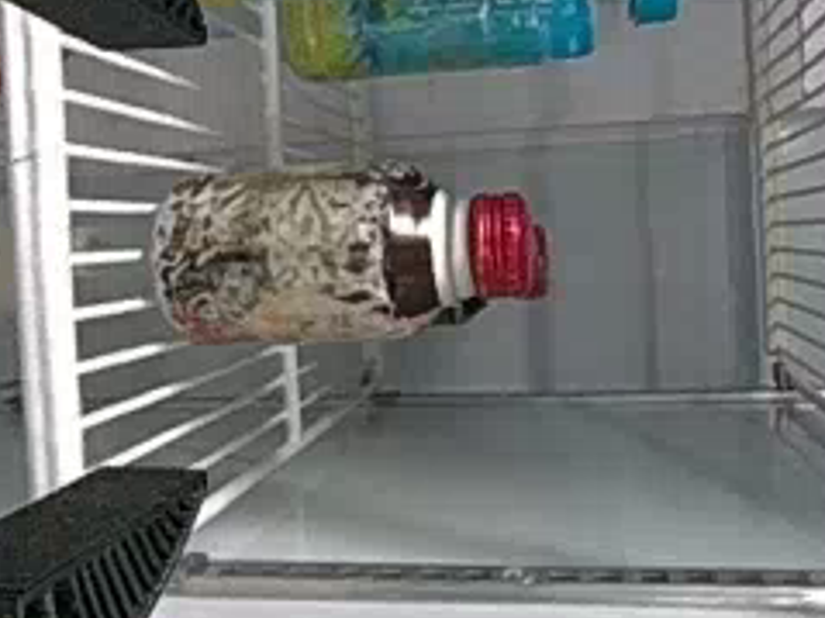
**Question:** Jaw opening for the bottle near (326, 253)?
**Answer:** Roughly 2.3 in.

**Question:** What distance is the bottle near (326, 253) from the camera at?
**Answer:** Roughly 9.8 in.

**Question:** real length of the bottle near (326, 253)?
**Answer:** Roughly 5.3 in.

